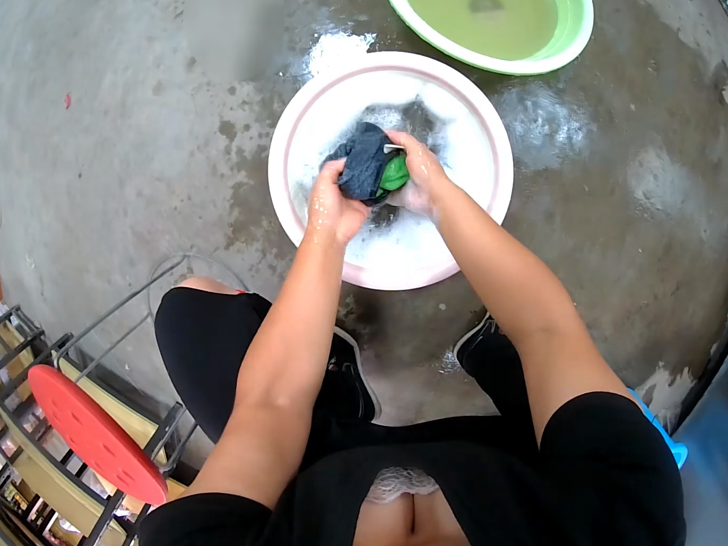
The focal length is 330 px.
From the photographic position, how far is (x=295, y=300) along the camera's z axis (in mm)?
355

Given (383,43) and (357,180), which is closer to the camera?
(357,180)

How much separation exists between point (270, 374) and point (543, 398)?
275mm

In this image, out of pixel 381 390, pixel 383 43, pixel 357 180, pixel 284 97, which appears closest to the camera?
pixel 357 180

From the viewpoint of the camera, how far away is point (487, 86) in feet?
1.631

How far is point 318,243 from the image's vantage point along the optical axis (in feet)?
1.242

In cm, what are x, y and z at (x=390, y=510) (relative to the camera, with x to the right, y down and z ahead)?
(2.1, 18.6, 20.5)

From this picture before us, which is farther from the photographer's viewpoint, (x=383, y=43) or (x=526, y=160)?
(x=526, y=160)

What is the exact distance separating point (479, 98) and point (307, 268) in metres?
0.322

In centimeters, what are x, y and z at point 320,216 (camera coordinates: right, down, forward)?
(-5.2, -6.7, 38.3)

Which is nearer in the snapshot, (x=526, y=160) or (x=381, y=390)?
(x=526, y=160)

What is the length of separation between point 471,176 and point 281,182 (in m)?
0.283

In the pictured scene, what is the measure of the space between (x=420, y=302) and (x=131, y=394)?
1.225 m

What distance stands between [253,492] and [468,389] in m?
0.662

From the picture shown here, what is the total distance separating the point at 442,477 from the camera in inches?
8.92

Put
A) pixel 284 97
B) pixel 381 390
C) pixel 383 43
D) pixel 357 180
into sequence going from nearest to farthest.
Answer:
pixel 357 180 < pixel 383 43 < pixel 284 97 < pixel 381 390

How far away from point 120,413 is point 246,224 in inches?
29.90

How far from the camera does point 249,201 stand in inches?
23.94

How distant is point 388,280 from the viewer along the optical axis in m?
0.507

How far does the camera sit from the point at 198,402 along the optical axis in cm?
38.3

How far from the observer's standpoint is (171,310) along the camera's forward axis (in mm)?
376

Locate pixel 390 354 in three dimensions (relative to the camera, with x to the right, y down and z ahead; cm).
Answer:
(5.8, 18.1, 71.1)

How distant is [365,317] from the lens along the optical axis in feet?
2.213
